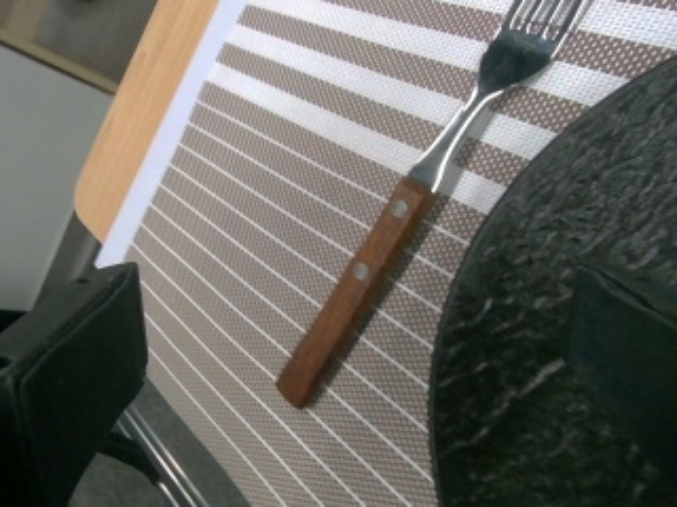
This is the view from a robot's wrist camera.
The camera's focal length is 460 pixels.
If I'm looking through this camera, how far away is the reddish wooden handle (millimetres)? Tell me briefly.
It's 163 mm away.
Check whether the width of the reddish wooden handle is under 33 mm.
Yep.
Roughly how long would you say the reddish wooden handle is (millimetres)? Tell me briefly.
It comes to about 98 mm.
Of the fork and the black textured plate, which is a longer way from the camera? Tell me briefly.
The fork, I'd say.
